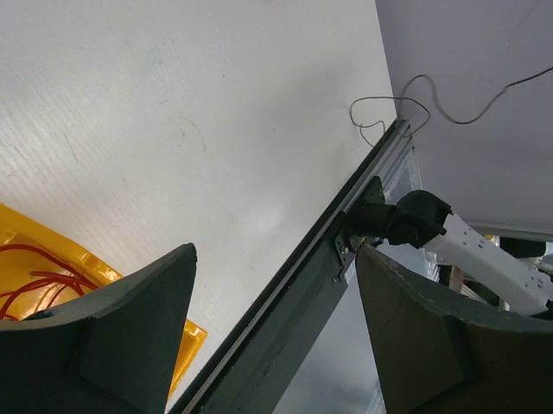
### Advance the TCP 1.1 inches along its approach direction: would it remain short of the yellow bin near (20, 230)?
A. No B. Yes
B

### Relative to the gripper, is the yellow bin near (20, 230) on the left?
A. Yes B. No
A

